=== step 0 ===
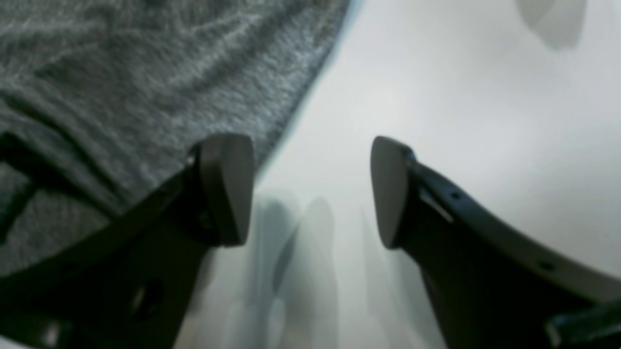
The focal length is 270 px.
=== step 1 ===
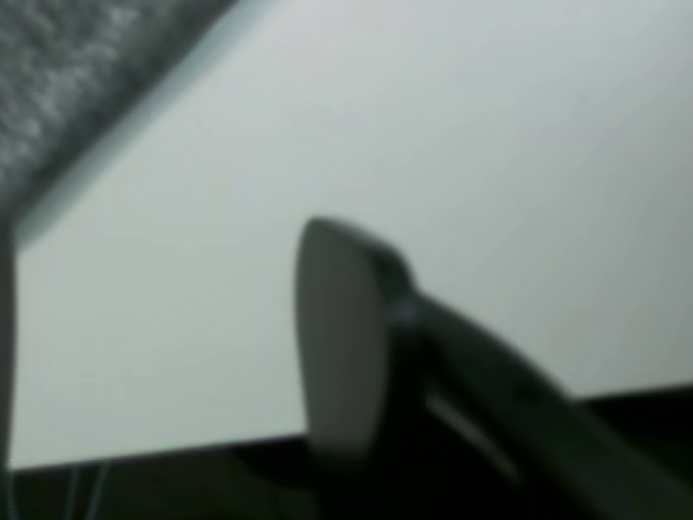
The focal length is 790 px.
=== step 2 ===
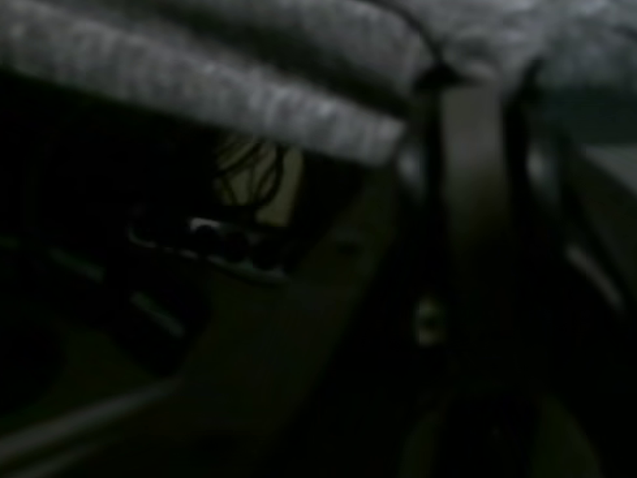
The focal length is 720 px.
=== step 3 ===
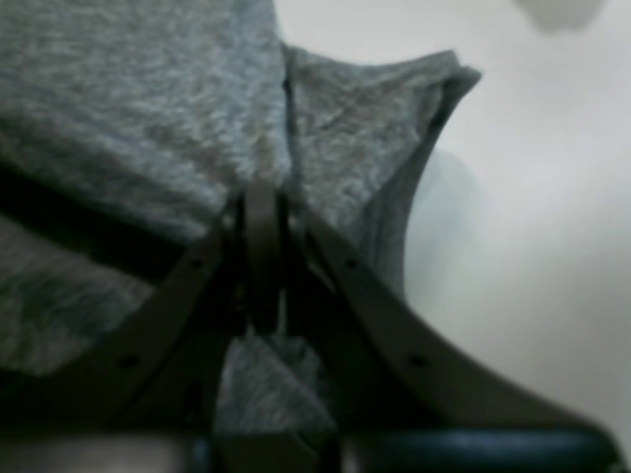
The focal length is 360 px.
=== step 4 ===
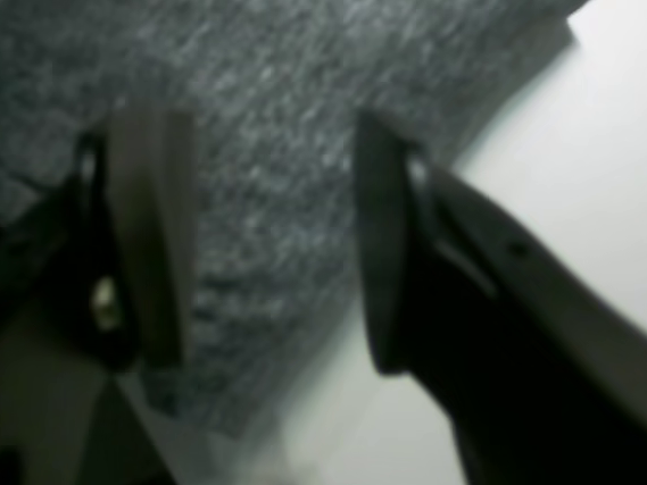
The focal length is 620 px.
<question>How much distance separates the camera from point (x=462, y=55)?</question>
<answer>19.8 cm.</answer>
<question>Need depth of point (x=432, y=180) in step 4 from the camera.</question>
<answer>9.0 cm.</answer>
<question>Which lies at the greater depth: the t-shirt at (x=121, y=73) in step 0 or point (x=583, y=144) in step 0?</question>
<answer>Point (x=583, y=144) in step 0.</answer>
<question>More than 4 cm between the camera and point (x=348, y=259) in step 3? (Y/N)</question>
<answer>Y.</answer>
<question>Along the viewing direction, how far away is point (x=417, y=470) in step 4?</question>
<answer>18.3 cm.</answer>
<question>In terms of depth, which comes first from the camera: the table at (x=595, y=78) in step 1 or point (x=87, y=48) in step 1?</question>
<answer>Point (x=87, y=48) in step 1.</answer>
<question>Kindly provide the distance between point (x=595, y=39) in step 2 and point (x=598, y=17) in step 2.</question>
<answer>0.4 cm.</answer>
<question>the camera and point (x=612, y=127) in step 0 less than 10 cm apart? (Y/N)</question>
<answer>N.</answer>
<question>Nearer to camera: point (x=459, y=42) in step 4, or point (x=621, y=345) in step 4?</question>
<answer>Point (x=621, y=345) in step 4.</answer>
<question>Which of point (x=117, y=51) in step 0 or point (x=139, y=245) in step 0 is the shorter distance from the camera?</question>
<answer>Point (x=139, y=245) in step 0.</answer>
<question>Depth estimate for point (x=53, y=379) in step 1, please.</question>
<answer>15.2 cm.</answer>
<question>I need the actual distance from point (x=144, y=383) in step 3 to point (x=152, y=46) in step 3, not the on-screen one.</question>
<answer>15.5 cm.</answer>
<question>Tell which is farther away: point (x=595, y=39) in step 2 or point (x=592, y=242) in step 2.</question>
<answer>Point (x=595, y=39) in step 2.</answer>
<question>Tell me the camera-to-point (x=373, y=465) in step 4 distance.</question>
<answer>18.6 cm.</answer>
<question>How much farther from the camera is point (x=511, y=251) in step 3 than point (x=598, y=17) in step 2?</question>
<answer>8.5 cm.</answer>
